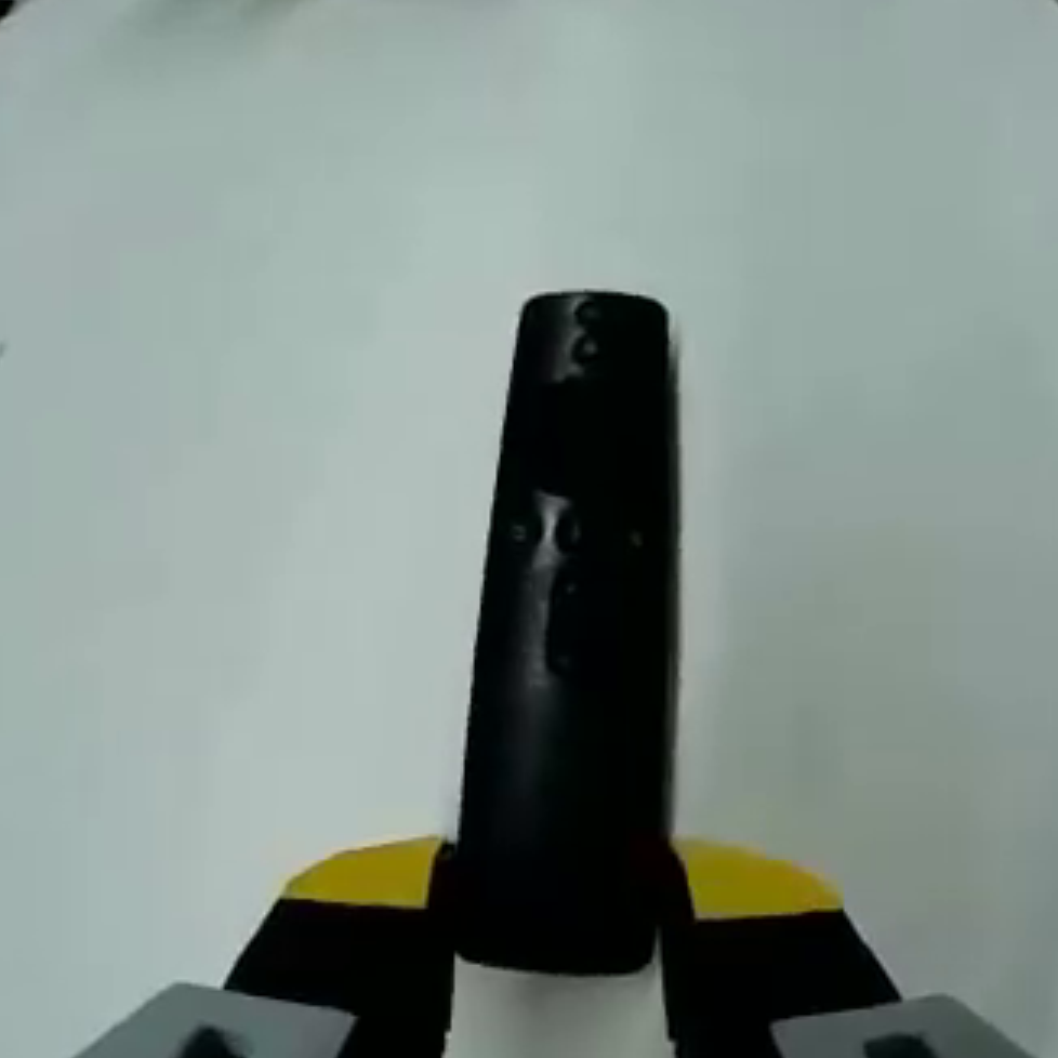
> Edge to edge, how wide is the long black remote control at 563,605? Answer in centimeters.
Just about 3.9 cm.
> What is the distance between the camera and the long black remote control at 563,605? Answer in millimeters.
About 125 mm.
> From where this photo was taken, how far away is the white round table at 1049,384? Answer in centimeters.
17.7 cm from the camera.
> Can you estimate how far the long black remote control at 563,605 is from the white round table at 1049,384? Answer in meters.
The distance is about 0.172 m.
